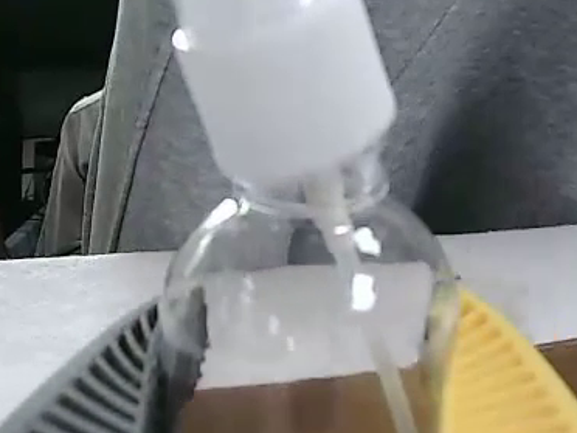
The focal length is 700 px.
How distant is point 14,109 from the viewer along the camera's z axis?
1469 millimetres

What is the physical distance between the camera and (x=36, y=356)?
0.27 metres

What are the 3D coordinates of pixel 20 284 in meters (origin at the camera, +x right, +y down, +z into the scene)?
(-0.117, 0.029, 0.309)

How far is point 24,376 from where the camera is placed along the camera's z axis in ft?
0.86

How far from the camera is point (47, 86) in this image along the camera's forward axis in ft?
4.76

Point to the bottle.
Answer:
(306, 309)

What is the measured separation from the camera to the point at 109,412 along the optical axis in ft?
0.30

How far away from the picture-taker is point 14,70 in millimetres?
1428

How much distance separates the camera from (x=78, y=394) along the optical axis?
3.66 inches

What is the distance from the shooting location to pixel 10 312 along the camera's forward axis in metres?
0.29
